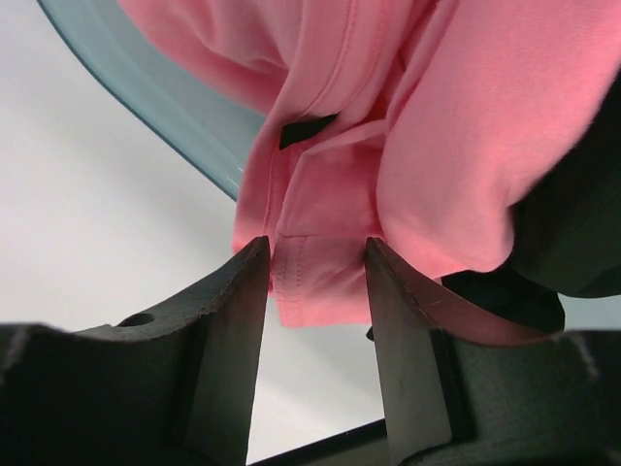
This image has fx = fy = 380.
camera to the pink shirt at x=388, y=126 distance pls
Answer: Estimated at 5.4 in.
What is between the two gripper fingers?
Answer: A hemmed edge of the pink cloth is between the fingers.
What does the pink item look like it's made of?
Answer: It seems to be made of soft fabric.
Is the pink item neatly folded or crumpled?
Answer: It is crumpled, with loose folds and bunches.
How far is the pink shirt at x=388, y=126 away from the surface at x=455, y=239?
Answer: 2.0 in
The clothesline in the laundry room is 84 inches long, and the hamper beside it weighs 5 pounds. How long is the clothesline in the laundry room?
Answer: The clothesline is 84 inches long.
